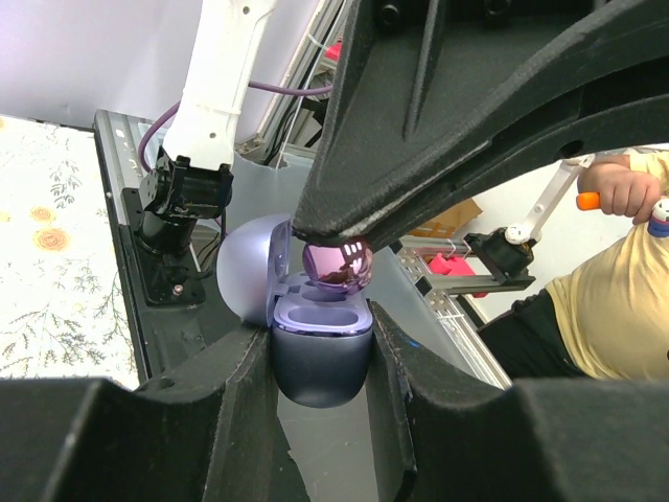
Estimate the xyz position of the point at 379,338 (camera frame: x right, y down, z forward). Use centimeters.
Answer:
(1.3, 2.1, 10.3)

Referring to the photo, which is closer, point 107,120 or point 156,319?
point 156,319

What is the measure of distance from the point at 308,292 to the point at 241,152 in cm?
72.6

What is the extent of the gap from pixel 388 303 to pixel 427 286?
114 mm

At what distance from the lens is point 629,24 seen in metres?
0.090

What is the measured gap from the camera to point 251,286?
10.0 centimetres

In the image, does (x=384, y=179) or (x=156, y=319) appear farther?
(x=156, y=319)

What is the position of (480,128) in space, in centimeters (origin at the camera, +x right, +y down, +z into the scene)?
(3.7, -3.0, 9.8)

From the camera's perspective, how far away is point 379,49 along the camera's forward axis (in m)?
0.122

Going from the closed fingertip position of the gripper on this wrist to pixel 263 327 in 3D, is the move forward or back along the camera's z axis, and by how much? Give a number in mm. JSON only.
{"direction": "back", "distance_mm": 41}

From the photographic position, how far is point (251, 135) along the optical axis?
2.665 ft

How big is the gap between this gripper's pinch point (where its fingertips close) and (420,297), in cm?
64.4

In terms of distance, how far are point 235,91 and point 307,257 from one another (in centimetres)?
34.8

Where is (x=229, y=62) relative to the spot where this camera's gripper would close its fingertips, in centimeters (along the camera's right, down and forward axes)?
(-9.0, -20.0, 23.7)

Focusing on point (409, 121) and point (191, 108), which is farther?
point (191, 108)

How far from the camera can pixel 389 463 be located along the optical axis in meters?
0.077

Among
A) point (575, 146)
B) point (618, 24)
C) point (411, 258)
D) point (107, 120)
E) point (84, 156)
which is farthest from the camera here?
point (411, 258)

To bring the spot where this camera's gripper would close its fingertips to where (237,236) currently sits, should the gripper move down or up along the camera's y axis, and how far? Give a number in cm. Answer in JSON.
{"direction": "up", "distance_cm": 2.3}

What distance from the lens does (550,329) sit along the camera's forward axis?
100.8cm

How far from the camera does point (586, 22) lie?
0.090 metres

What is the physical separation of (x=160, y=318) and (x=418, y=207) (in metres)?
0.414

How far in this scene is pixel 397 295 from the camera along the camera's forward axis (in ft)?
2.402

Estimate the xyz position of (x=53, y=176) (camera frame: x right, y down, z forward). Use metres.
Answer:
(-0.351, -0.101, 0.523)

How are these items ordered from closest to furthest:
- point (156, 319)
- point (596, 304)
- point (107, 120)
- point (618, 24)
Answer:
point (618, 24) < point (156, 319) < point (107, 120) < point (596, 304)

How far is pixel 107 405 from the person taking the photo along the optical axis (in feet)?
0.113

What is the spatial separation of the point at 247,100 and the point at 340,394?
29.13 inches

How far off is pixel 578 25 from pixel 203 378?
109 mm
